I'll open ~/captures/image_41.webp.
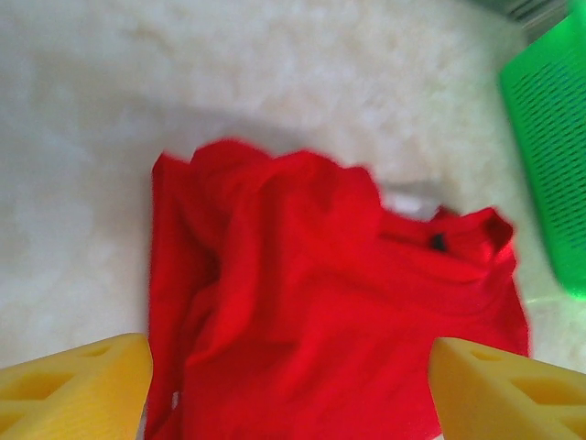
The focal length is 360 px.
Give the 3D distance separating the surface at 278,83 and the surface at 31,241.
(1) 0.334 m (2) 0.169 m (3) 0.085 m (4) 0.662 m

2

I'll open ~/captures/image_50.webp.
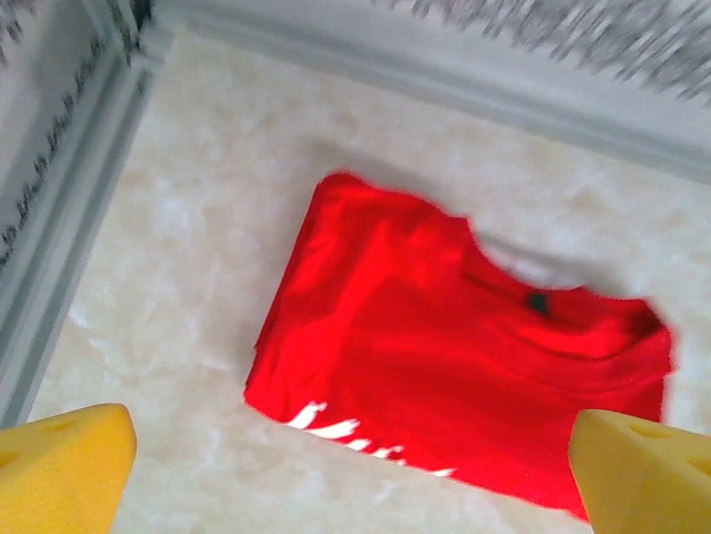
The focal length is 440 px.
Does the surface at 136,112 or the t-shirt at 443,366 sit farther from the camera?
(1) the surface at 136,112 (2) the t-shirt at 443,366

1

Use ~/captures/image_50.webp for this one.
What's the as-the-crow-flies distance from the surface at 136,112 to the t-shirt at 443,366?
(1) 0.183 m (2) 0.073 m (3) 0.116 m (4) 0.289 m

4

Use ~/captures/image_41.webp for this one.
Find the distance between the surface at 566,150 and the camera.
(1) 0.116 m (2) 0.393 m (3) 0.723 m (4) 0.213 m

2

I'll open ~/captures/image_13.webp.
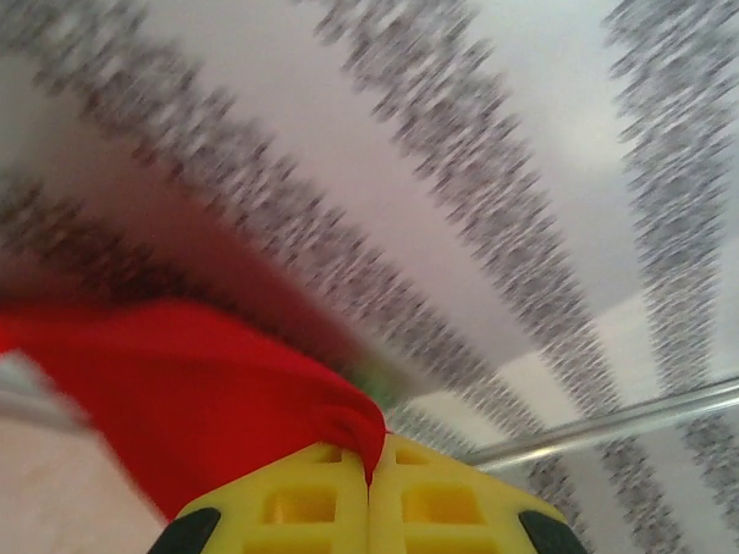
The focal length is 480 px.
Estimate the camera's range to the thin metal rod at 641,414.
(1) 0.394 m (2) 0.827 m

2

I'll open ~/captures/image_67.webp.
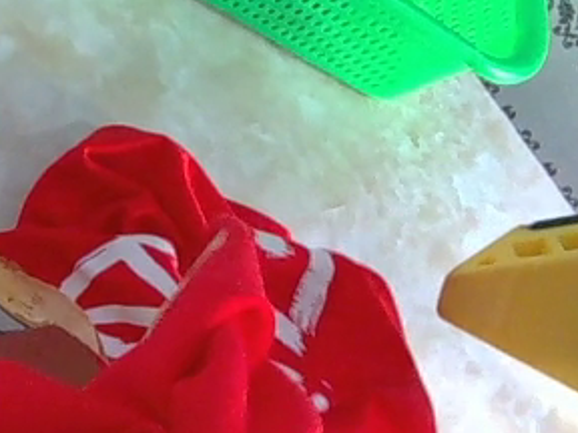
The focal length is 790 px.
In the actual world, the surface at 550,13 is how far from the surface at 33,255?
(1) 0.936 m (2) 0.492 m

2

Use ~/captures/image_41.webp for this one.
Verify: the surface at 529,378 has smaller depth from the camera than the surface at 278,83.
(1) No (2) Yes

2

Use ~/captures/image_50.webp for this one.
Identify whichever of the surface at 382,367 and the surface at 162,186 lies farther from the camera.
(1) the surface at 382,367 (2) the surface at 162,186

2

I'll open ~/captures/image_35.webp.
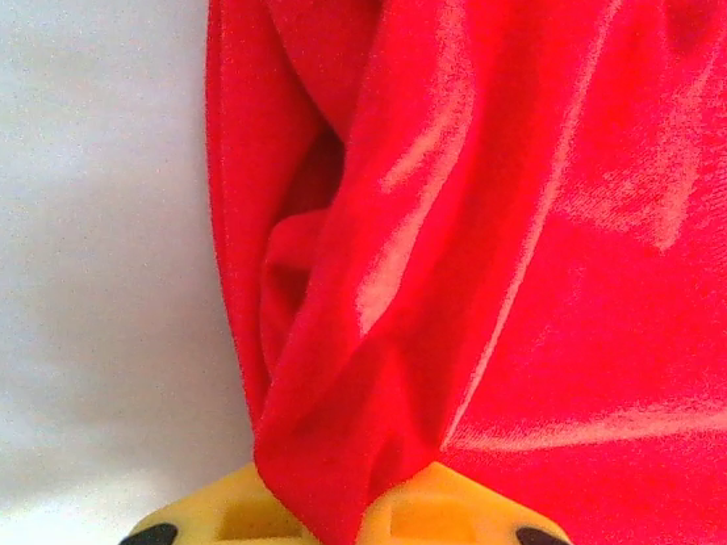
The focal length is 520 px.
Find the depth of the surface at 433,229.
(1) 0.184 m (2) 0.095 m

2

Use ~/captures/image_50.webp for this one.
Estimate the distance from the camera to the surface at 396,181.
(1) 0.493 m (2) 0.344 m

2

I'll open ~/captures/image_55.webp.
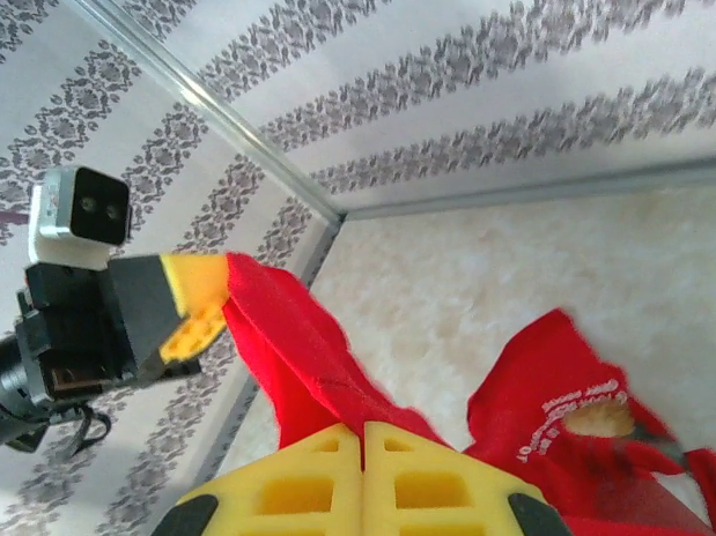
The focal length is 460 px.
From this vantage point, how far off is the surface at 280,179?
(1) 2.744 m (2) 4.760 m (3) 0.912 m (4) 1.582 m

3

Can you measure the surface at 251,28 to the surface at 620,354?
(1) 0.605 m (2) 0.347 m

1

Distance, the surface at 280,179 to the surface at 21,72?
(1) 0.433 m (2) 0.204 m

1

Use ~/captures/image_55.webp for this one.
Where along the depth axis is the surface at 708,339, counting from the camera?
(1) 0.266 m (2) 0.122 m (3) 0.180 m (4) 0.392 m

4

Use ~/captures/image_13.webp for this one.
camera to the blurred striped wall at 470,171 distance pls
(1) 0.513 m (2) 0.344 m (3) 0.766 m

2

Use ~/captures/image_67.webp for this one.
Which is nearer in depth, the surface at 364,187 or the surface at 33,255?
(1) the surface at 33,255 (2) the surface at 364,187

1

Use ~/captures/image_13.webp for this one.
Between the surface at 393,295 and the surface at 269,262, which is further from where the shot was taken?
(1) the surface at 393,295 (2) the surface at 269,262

1

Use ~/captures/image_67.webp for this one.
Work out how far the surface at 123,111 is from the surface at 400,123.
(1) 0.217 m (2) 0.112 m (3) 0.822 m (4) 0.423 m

1

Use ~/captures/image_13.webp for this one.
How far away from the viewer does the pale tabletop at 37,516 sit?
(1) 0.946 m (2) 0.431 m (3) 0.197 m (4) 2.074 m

2

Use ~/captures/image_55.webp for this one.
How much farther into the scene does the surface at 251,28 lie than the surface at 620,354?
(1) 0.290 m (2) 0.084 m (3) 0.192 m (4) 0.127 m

3

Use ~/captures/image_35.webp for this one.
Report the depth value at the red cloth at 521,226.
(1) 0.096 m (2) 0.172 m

1

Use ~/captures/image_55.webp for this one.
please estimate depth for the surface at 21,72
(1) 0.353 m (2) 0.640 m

2

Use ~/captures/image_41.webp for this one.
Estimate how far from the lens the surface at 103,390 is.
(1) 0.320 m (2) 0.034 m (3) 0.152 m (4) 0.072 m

4

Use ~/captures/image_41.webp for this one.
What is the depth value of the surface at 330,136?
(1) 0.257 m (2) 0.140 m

1

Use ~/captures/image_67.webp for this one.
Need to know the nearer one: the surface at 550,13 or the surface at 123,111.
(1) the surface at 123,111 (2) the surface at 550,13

1

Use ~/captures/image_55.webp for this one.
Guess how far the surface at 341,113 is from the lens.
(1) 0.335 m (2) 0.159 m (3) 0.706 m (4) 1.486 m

3

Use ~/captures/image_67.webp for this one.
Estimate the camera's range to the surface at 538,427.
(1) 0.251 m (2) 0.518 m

2

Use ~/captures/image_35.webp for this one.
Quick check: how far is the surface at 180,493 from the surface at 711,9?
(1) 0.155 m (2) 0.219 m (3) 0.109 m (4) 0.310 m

1

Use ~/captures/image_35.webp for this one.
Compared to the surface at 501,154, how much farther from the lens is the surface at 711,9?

0.021 m.

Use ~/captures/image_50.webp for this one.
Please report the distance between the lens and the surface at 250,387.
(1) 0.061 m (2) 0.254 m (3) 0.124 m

2

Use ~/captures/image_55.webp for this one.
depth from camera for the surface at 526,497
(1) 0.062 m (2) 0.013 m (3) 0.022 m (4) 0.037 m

1

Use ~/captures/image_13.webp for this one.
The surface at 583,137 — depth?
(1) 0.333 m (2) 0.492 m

1

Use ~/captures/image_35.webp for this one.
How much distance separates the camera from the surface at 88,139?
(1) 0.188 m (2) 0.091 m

2

